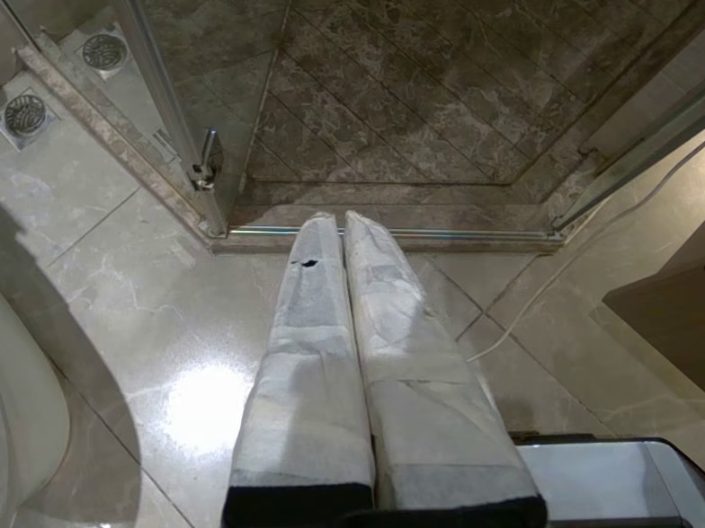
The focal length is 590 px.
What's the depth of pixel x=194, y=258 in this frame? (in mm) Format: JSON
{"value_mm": 1050}
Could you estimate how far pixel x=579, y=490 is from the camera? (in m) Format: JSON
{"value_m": 0.760}
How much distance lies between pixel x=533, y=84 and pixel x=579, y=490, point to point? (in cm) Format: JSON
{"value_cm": 76.4}
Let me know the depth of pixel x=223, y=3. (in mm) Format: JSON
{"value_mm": 652}
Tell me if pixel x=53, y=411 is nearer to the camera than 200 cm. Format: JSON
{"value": true}
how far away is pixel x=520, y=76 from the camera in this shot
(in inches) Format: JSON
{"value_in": 46.6}
